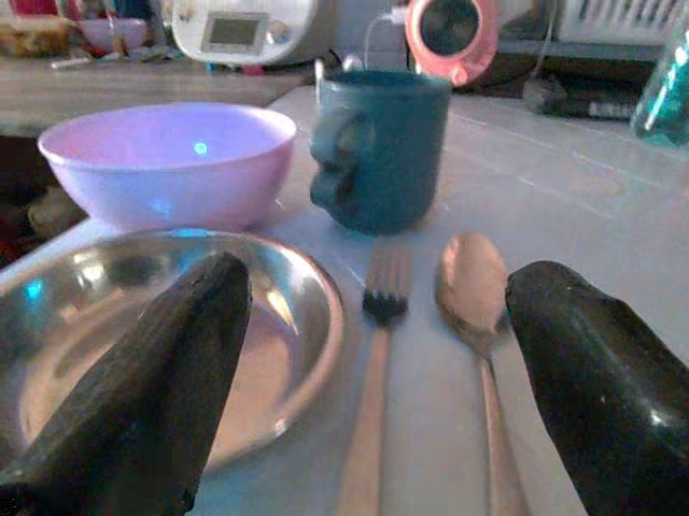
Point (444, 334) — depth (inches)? 7.7 inches or so.
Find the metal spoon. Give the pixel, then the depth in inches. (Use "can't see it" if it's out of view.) (474, 291), 7.9 inches
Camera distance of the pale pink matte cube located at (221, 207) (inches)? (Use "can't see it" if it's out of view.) can't see it
